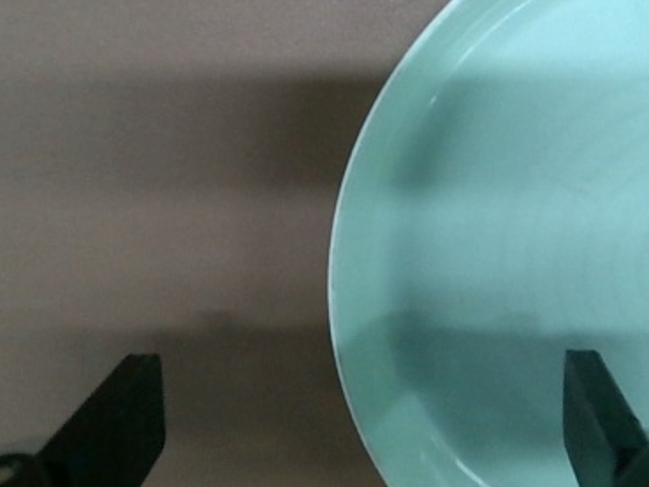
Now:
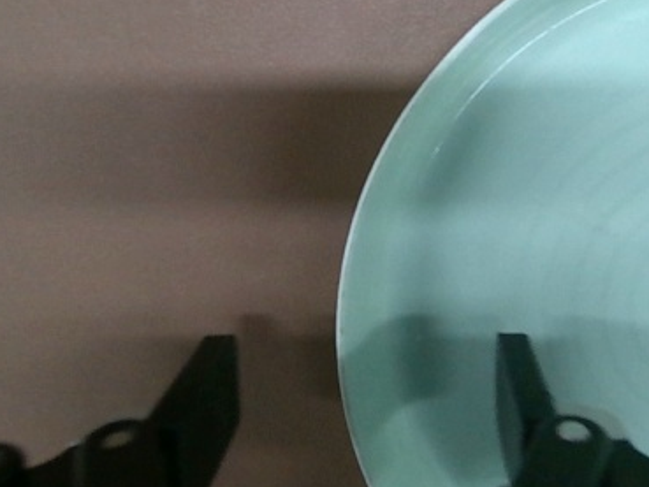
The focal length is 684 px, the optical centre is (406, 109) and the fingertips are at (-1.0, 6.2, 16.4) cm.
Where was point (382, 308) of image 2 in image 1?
[374, 294]
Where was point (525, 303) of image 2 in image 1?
[510, 286]
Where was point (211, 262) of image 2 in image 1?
[205, 246]
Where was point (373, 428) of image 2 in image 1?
[377, 415]
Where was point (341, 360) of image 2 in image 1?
[337, 347]
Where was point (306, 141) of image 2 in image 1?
[298, 115]
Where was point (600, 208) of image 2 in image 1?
[580, 183]
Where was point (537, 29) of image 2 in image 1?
out of view
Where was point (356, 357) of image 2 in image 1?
[353, 346]
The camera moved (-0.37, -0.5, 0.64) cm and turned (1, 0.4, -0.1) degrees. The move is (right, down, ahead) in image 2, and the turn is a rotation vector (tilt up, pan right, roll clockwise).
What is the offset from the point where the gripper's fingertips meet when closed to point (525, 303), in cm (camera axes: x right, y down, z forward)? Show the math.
Same point in image 1: (510, 286)
Lens distortion: small
Without the rotation = (510, 286) rotated by (-1, -0.4, 0.1) degrees = (505, 299)
Disparity in x = 505 − 525 = -20 px
Pixels from centre = 505 − 406 = 99 px
Depth = (focal length × move right − pixels from centre × move ahead) / disparity = (684 × (-0.37) − 99 × 0.64) / (-20) = (-253.08 − 63.36) / (-20) = -316.44 / (-20) = 15.8 cm
Right of the camera = (x − centre x) × depth / focal length = (525 − 406) × 15.8 / 684 = 2.7 cm
Down from the camera = (y − centre y) × depth / focal length = (303 − 109) × 15.8 / 684 = 4.5 cm
Offset = (right, down, depth) − fingertips = (2.7, 4.5, 15.8) − (-1.0, 6.2, 16.4) = (3.7, -1.7, -0.6) cm
Between the fingers? maybe
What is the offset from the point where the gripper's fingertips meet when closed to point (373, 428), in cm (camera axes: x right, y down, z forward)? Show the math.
Same point in image 1: (377, 415)
Lens distortion: small
Without the rotation = (377, 415) rotated by (-1, -0.4, 0.1) degrees = (371, 429)
Disparity in x = 371 − 373 = -2 px, too small to triangulate
Depth ≈ 15.5 cm
Right of the camera = (x − centre x) × depth / focal length = (373 − 406) × 15.5 / 684 = -0.7 cm
Down from the camera = (y − centre y) × depth / focal length = (428 − 109) × 15.5 / 684 = 7.2 cm
Offset = (right, down, depth) − fingertips = (-0.7, 7.2, 15.5) − (-1.0, 6.2, 16.4) = (0.3, 1.0, -0.9) cm
Between the fingers? yes
